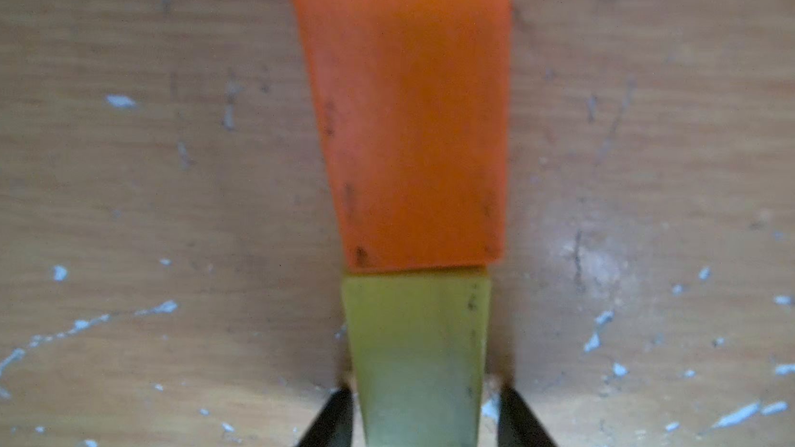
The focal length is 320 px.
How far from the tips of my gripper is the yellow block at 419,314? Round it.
4 centimeters
